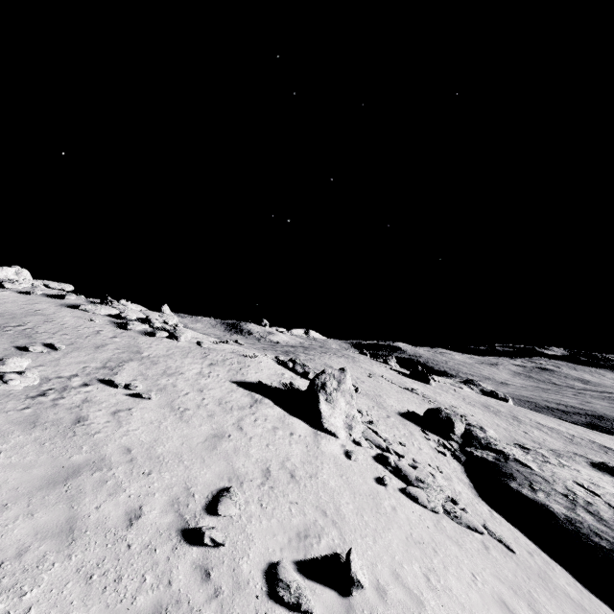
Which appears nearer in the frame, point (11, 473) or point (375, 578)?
point (11, 473)

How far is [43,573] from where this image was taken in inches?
204

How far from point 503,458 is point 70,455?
79.1ft

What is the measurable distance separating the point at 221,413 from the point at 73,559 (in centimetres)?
705

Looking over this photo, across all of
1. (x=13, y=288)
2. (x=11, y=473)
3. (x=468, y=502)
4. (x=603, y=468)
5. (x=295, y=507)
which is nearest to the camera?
(x=11, y=473)

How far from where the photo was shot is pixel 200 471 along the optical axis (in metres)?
8.95

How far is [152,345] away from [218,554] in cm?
1307

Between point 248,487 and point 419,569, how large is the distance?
5.29 metres

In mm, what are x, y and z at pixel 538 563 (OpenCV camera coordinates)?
(8885, 9842, 11773)

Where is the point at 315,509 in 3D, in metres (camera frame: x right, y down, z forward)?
(0.24, 6.07, 9.18)

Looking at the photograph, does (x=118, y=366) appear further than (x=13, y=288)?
No

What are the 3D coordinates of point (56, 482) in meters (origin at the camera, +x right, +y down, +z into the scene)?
(-5.72, 3.99, 7.00)

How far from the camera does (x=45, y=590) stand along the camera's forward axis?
16.2 feet

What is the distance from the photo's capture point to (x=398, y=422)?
2286cm

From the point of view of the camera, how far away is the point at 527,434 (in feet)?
123

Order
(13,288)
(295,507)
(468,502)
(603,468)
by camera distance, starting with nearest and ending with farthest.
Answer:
(295,507), (468,502), (13,288), (603,468)

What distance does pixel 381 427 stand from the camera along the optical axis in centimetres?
1869

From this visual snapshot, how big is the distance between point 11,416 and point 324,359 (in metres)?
37.9

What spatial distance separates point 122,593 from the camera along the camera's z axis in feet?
17.3

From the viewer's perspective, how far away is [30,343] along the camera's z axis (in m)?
13.0

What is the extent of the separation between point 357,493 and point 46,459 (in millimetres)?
9355

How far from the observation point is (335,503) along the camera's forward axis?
988 centimetres

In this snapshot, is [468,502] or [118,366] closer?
[118,366]
